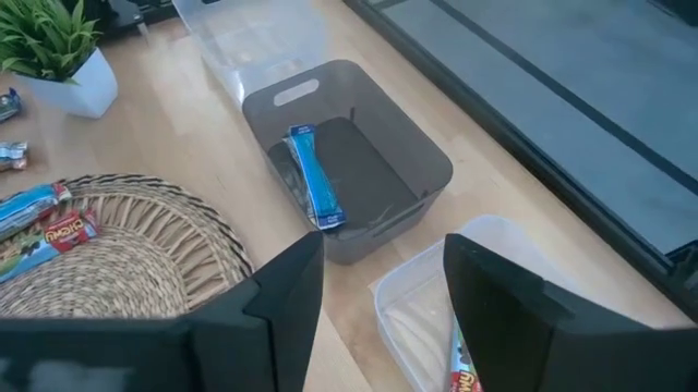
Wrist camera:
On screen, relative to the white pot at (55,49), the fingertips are lower.
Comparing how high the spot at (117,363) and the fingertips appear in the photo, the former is lower.
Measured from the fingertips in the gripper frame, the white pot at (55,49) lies 32 centimetres left, 7 centimetres up and 30 centimetres forward.
